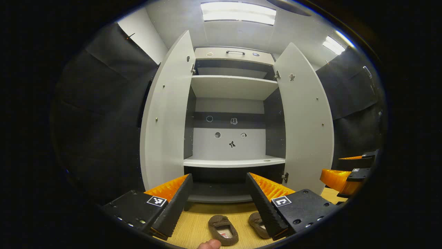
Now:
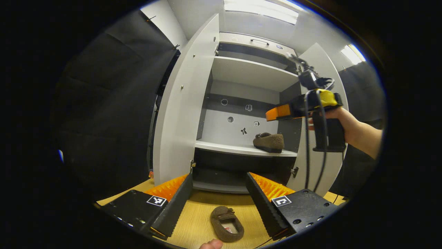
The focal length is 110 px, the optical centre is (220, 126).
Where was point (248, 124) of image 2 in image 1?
[236, 137]
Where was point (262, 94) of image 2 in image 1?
[245, 105]
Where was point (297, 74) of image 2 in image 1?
[276, 81]
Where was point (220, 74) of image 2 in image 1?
[201, 91]
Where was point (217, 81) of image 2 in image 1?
[200, 98]
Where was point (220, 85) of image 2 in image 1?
[204, 102]
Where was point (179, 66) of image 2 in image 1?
[150, 99]
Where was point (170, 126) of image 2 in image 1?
[151, 154]
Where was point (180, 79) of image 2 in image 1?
[152, 112]
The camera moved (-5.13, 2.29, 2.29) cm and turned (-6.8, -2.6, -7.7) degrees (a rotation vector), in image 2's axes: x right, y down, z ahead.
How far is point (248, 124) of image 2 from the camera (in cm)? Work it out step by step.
Same point in image 1: (236, 137)
Lens distortion: small
With the camera's turn undone = (236, 137) rotated by (6.8, 2.6, 7.7) degrees = (240, 126)
Parallax in x = 240 - 248 = -8 px, too small to triangulate
Depth ≈ 65.8 cm
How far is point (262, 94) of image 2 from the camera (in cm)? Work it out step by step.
Same point in image 1: (245, 105)
Lens distortion: too large to triangulate
Depth ≈ 65.7 cm
